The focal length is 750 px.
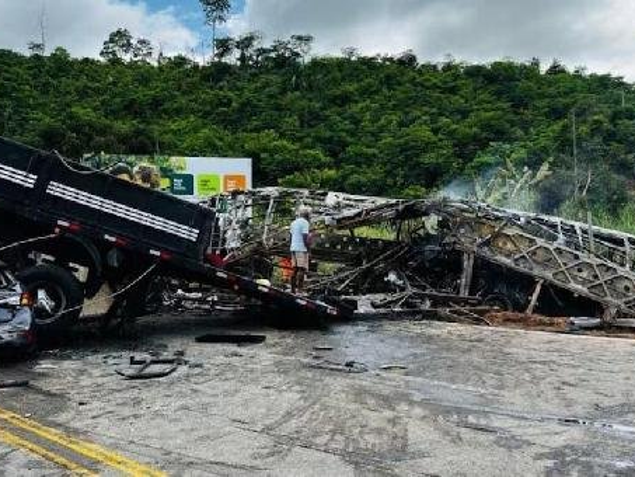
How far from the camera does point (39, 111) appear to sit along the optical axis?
1918 inches

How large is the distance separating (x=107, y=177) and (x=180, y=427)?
5.99m

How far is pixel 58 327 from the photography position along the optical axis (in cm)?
1119

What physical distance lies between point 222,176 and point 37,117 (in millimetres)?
14802

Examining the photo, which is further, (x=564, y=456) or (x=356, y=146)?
(x=356, y=146)

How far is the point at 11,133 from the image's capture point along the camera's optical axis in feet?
146

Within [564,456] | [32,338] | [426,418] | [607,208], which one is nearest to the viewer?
[564,456]

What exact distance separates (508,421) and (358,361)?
3.52 meters

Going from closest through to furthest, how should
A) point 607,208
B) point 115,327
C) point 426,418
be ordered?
point 426,418
point 115,327
point 607,208

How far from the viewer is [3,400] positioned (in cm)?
763

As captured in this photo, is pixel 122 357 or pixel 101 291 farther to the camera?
pixel 101 291

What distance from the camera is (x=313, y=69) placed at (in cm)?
6869

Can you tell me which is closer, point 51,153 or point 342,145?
point 51,153

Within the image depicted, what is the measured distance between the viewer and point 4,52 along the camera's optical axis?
61.3 m

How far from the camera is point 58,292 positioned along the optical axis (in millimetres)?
11334

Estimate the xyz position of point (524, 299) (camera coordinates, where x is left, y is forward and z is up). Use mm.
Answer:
(-4429, 16061, -1302)

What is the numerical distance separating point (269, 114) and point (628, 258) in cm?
4477

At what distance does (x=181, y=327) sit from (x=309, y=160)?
38174mm

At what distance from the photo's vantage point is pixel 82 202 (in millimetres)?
11515

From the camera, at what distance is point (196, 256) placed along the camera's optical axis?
12.1 metres

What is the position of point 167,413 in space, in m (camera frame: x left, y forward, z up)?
(1.41, 7.07, -1.64)

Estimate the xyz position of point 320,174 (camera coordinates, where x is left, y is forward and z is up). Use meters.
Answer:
(-0.18, 48.75, 4.14)

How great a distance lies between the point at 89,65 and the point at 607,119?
4274 cm
